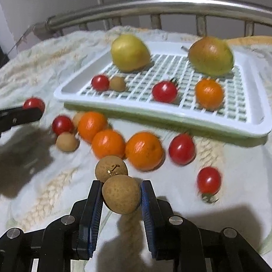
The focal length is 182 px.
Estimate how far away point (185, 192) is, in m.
0.159
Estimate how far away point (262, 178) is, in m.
0.141
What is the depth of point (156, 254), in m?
0.065
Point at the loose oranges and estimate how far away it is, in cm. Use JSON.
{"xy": [145, 151], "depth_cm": 17.0}
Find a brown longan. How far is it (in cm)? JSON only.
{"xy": [121, 193], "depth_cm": 10.9}
